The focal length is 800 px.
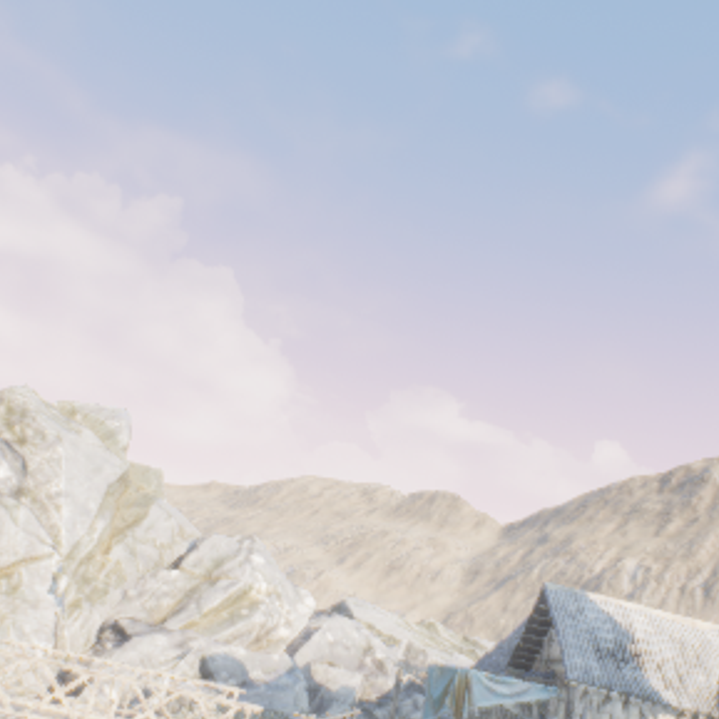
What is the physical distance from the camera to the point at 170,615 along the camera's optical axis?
35425mm

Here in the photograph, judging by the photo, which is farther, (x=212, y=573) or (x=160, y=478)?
(x=160, y=478)

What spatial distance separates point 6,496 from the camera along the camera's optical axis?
112 ft

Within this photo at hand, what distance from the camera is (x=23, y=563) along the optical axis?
3341cm

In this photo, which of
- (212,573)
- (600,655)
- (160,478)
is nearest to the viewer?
(600,655)

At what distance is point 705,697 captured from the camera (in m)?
25.2

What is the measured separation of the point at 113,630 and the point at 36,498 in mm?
6887

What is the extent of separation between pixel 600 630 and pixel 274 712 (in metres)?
12.3

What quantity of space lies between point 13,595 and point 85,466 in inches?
302

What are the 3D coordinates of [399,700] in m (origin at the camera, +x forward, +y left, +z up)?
(35.88, -1.82, -15.33)

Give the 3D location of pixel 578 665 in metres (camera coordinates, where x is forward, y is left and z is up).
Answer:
(24.63, -6.81, -9.51)

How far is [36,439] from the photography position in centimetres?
3818

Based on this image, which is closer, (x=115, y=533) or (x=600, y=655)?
(x=600, y=655)

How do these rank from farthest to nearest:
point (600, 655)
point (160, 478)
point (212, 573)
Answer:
point (160, 478) → point (212, 573) → point (600, 655)

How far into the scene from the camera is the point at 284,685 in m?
32.8

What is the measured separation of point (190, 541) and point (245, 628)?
813cm

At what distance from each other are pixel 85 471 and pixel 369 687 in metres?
16.9

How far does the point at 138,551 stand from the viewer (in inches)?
1534

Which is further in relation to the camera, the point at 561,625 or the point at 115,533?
the point at 115,533

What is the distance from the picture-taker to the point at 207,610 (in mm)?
35603

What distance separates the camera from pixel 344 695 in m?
35.5

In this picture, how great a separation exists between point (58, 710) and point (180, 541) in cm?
2343

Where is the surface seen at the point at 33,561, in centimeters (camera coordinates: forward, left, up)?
(3371, 1359, -844)
